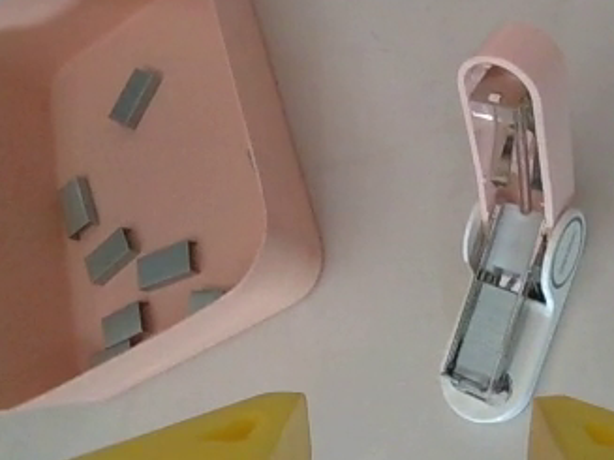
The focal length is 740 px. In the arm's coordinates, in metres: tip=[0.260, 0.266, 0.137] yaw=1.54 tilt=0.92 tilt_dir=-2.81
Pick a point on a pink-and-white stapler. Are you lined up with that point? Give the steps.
Pink-and-white stapler: pixel (511, 245)
Going straight down, the gripper lands at: (611, 445)
Offset right in the image: about -0.020 m
Offset up in the image: about 0.052 m
Image right, in the arm's axes = (cos(yaw), sin(yaw)) = (cos(1.54), sin(1.54)) = (0.031, 1.000)
Image up, in the arm's axes = (-sin(yaw), cos(yaw)) = (-1.000, 0.031)
Move = offset right * image right + offset up * image up = -0.020 * (0.031, 1.000) + 0.052 * (-1.000, 0.031) = (-0.053, -0.018) m
Goal = tip + move = (0.260, 0.266) + (-0.053, -0.018) = (0.207, 0.248) m
Length of the move = sqrt((-0.053)^2 + (-0.018)^2) = 0.056 m
Lined up (within 0.02 m)? 0.056 >= 0.02, so no
